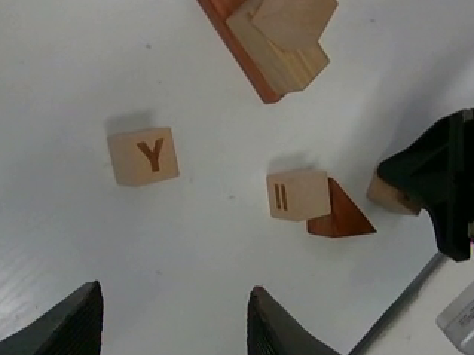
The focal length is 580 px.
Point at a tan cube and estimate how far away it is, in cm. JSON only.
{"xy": [141, 155], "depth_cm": 33.2}
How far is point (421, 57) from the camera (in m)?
0.46
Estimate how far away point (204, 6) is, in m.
0.37
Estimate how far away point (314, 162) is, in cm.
42.4
